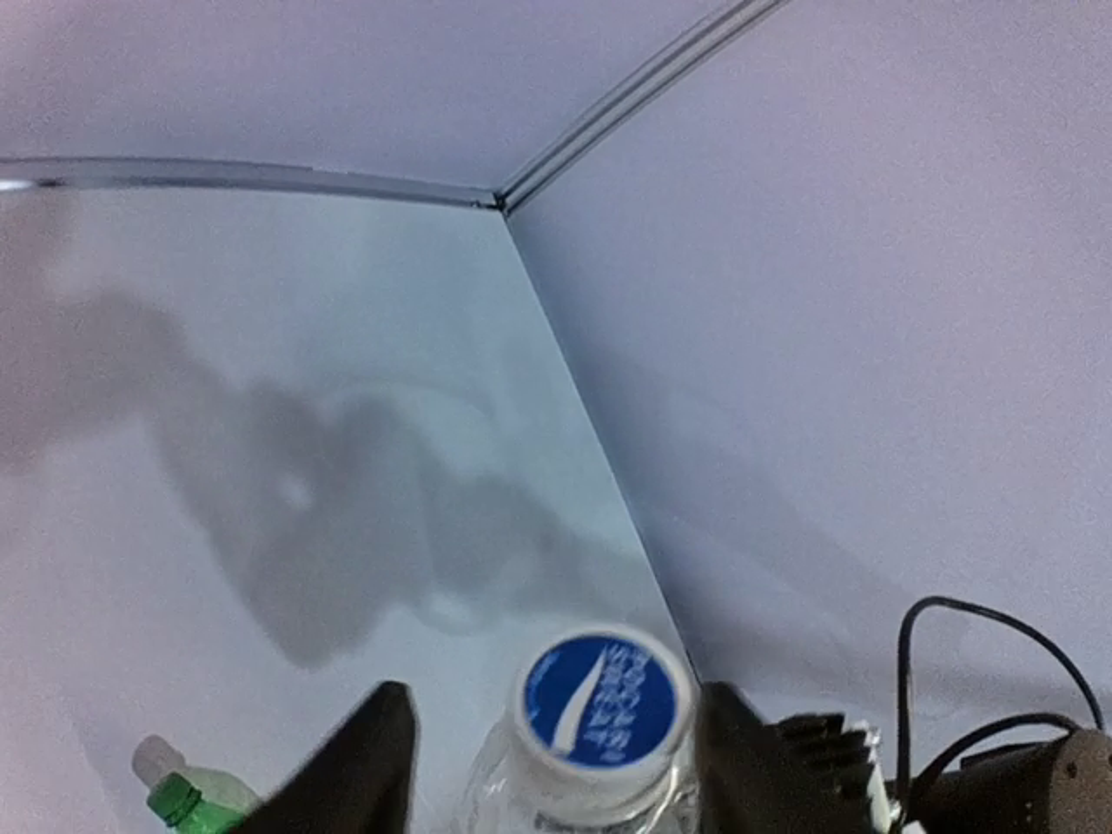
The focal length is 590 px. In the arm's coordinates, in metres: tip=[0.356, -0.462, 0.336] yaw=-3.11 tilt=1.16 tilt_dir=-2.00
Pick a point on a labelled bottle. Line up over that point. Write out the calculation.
Labelled bottle: pixel (584, 754)
Going straight down, the gripper lands at: (553, 715)
Error right in the image ≈ -0.008 m (measured parallel to the ground, though from here the point appears right of the landing spot)
Error up in the image ≈ -0.007 m
Image right, in the arm's axes = (cos(yaw), sin(yaw)) = (cos(-3.11), sin(-3.11)) = (-1.000, -0.032)
Image up, in the arm's axes = (-sin(yaw), cos(yaw)) = (0.032, -1.000)
Move = error right × image right + error up × image up = -0.008 × (-1.000, -0.032) + (-0.007) × (0.032, -1.000) = (0.008, 0.007) m
Target = tip + move = (0.356, -0.462) + (0.008, 0.007) = (0.364, -0.455) m
Distance to move = √(0.008² + 0.007²) = 0.011 m
Lined up already (within 0.02 m)? 0.011 < 0.02, so yes
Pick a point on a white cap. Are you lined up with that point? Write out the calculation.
White cap: pixel (157, 760)
Going straight down, the gripper lands at: (553, 715)
Error right in the image ≈ -0.004 m
Error up in the image ≈ -0.055 m
Image right, in the arm's axes = (cos(yaw), sin(yaw)) = (cos(-3.11), sin(-3.11)) = (-1.000, -0.032)
Image up, in the arm's axes = (-sin(yaw), cos(yaw)) = (0.032, -1.000)
Move = error right × image right + error up × image up = -0.004 × (-1.000, -0.032) + (-0.055) × (0.032, -1.000) = (0.002, 0.055) m
Target = tip + move = (0.356, -0.462) + (0.002, 0.055) = (0.358, -0.407) m
Distance to move = √(0.002² + 0.055²) = 0.055 m
Lined up (within 0.02 m)? 0.055 ≥ 0.02, so no
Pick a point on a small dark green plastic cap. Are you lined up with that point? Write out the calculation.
Small dark green plastic cap: pixel (176, 798)
Going straight down, the gripper lands at: (553, 715)
Error right in the image ≈ 0.002 m
Error up in the image ≈ -0.070 m
Image right, in the arm's axes = (cos(yaw), sin(yaw)) = (cos(-3.11), sin(-3.11)) = (-1.000, -0.032)
Image up, in the arm's axes = (-sin(yaw), cos(yaw)) = (0.032, -1.000)
Move = error right × image right + error up × image up = 0.002 × (-1.000, -0.032) + (-0.070) × (0.032, -1.000) = (-0.004, 0.070) m
Target = tip + move = (0.356, -0.462) + (-0.004, 0.070) = (0.352, -0.392) m
Distance to move = √((-0.004)² + 0.070²) = 0.070 m
Lined up (within 0.02 m)? 0.070 ≥ 0.02, so no
